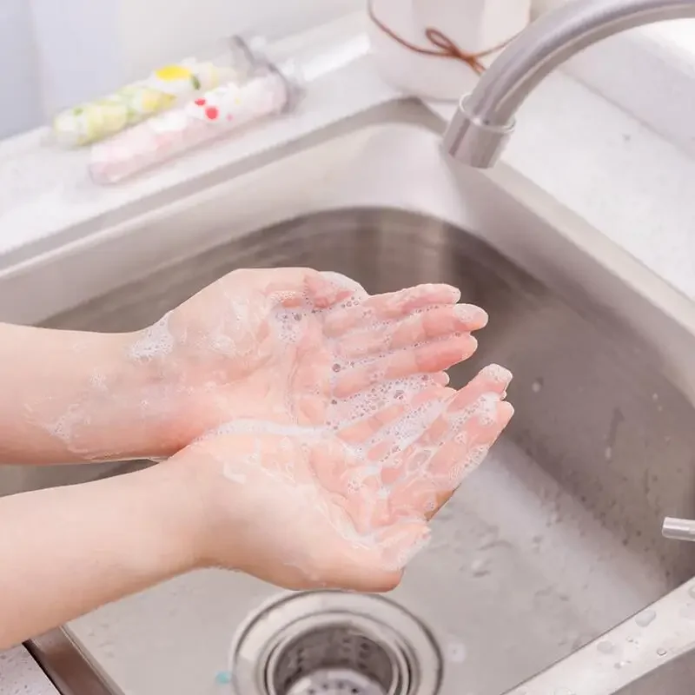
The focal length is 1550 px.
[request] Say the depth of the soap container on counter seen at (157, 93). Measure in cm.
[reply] 88.0 centimetres
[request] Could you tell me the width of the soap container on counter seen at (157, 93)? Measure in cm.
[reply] 2.3 centimetres
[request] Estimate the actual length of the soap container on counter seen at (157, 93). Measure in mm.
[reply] 130 millimetres
